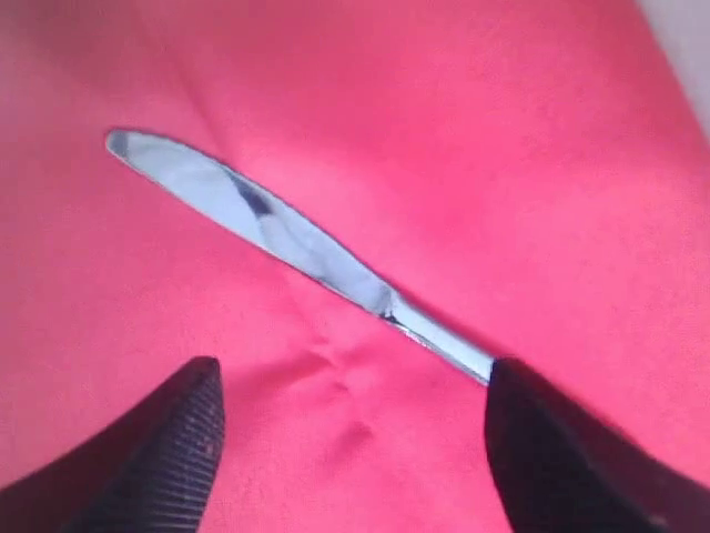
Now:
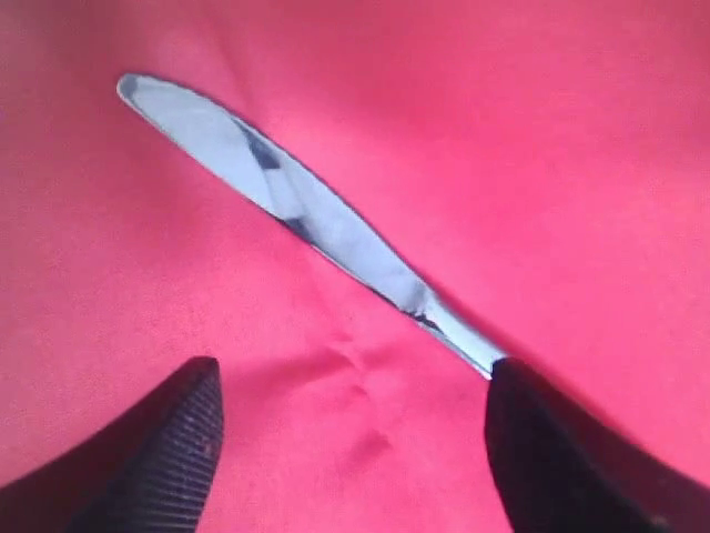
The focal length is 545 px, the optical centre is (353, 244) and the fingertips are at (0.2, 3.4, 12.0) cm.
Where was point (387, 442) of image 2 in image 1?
[370, 431]
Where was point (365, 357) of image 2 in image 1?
[342, 356]
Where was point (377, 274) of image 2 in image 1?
[346, 282]
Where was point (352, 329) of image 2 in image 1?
[328, 332]
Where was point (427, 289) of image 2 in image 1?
[393, 291]
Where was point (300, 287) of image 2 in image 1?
[277, 298]
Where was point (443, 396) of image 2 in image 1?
[416, 386]
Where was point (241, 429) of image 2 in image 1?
[235, 429]
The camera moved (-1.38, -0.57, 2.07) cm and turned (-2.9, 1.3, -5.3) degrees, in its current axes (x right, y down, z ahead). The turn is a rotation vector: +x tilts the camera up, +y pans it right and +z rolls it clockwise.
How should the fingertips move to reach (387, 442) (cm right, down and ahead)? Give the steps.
Same point in image 1: (370, 431)
Lens distortion: small
Corrected for the turn = (370, 431) rotated by (2.9, -1.3, 5.3) degrees = (342, 401)
Shift in x = 342 - 387 = -45 px
Pixels from centre = 342 - 353 = -11 px
Depth = (focal length · move right - pixels from centre · move ahead) / shift = (545 · (-1.38) - (-11) · 2.07) / (-45) = (-752.1 - (-22.77)) / (-45) = -729.33 / (-45) = 16.2 cm
Right of the camera = (x - centre x) · depth / focal length = (387 - 353) · 16.2 / 545 = 1.0 cm
Down from the camera = (y - centre y) · depth / focal length = (442 - 244) · 16.2 / 545 = 5.9 cm
Offset = (right, down, depth) - fingertips = (1.0, 5.9, 16.2) - (0.2, 3.4, 12.0) = (0.8, 2.5, 4.2) cm
Would closing now pinch that exact spot? no
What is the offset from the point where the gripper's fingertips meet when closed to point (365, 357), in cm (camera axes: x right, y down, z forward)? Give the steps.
Same point in image 1: (342, 356)
Lens distortion: small
Corrected for the turn = (342, 356) rotated by (2.9, -1.3, 5.3) degrees = (321, 326)
Shift in x = 321 - 365 = -44 px
Pixels from centre = 321 - 353 = -32 px
Depth = (focal length · move right - pixels from centre · move ahead) / shift = (545 · (-1.38) - (-32) · 2.07) / (-44) = (-752.1 - (-66.24)) / (-44) = -685.86 / (-44) = 15.6 cm
Right of the camera = (x - centre x) · depth / focal length = (365 - 353) · 15.6 / 545 = 0.3 cm
Down from the camera = (y - centre y) · depth / focal length = (357 - 244) · 15.6 / 545 = 3.2 cm
Offset = (right, down, depth) - fingertips = (0.3, 3.2, 15.6) - (0.2, 3.4, 12.0) = (0.1, -0.2, 3.6) cm
Would closing now pinch that exact spot? no
